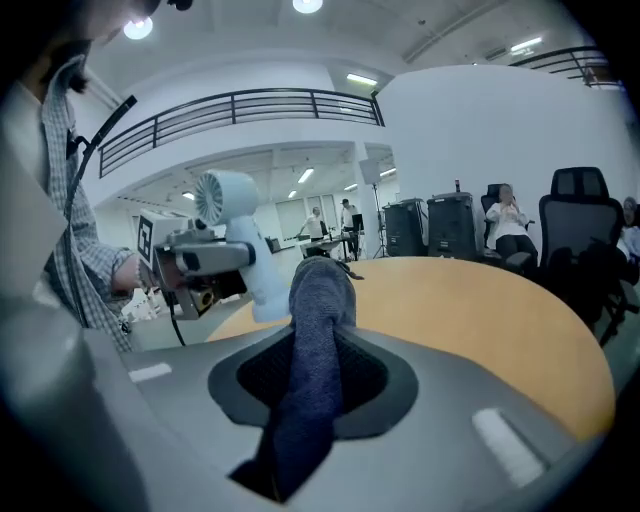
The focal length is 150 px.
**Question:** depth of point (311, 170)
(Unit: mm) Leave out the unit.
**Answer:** 3392

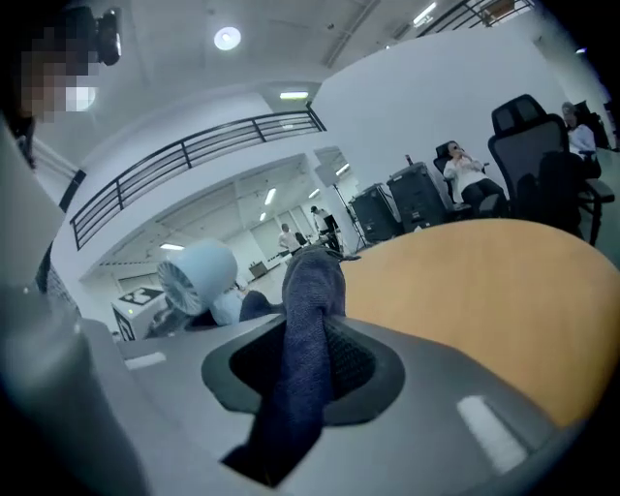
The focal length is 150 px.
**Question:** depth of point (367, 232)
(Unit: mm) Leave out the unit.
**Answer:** 2445

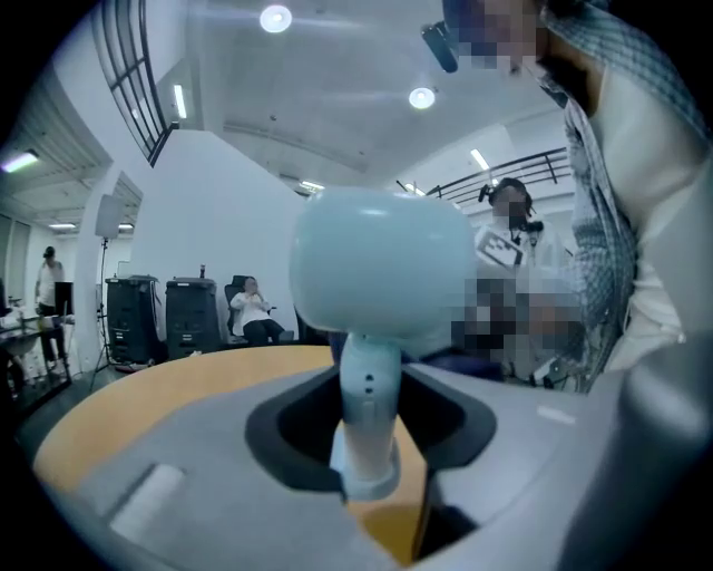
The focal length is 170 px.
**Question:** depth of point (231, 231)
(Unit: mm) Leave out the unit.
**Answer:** 1968

